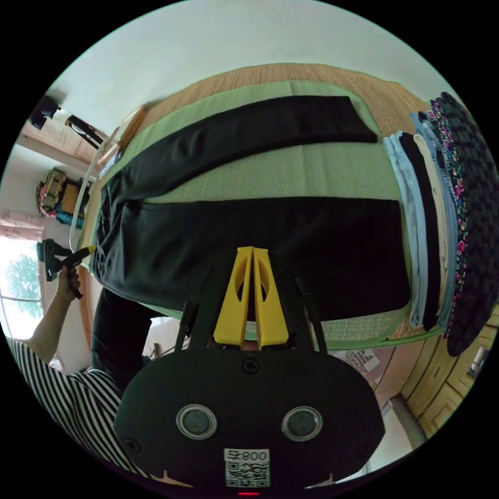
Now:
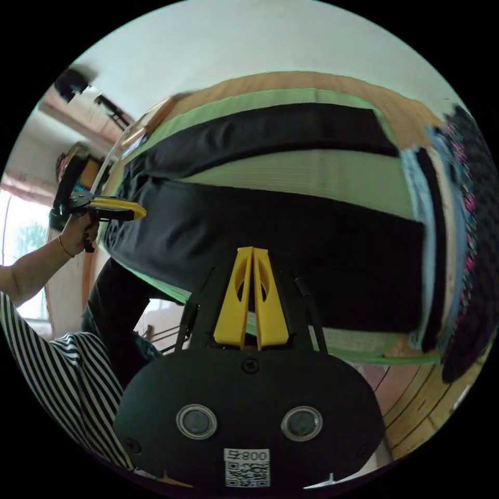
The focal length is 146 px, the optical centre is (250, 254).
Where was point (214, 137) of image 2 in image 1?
[187, 146]
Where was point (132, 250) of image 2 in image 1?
[122, 279]
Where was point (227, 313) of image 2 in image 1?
on the gripper
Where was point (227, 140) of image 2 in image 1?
[201, 148]
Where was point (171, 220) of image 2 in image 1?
[155, 242]
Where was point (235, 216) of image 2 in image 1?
[220, 231]
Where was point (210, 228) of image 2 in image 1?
[195, 247]
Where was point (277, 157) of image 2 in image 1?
[255, 159]
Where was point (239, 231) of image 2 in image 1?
[227, 246]
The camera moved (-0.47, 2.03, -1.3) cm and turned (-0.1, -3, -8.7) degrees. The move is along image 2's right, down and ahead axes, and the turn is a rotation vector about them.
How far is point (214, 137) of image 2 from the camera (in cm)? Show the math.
Same point in image 1: (187, 146)
Lens distortion: too large to triangulate
Depth by eye ≈ 30.7 cm
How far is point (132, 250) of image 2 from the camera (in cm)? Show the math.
Same point in image 1: (122, 279)
Lens distortion: too large to triangulate
Depth by eye ≈ 30.7 cm
